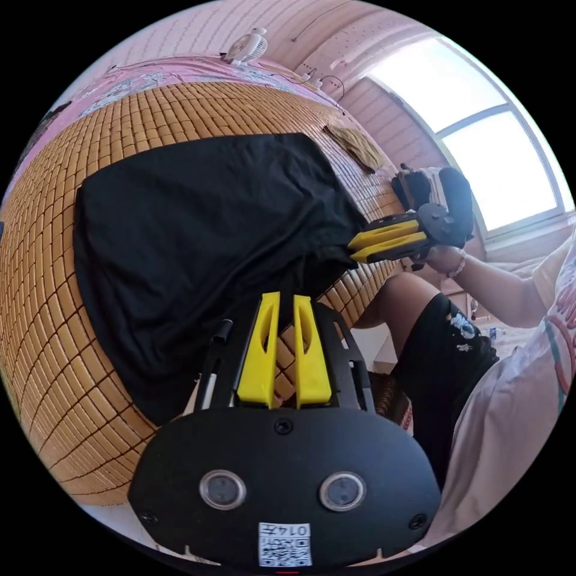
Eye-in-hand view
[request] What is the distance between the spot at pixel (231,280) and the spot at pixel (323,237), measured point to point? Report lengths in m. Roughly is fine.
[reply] 0.16
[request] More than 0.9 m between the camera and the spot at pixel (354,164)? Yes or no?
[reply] No
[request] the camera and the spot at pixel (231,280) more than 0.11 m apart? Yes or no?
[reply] Yes
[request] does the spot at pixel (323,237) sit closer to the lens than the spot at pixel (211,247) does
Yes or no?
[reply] No
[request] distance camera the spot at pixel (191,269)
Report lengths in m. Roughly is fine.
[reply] 0.17
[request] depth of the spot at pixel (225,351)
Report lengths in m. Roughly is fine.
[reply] 0.08
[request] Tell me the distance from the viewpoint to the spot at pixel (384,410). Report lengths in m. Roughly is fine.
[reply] 0.31
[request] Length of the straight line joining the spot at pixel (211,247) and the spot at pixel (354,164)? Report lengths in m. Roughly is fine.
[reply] 0.53
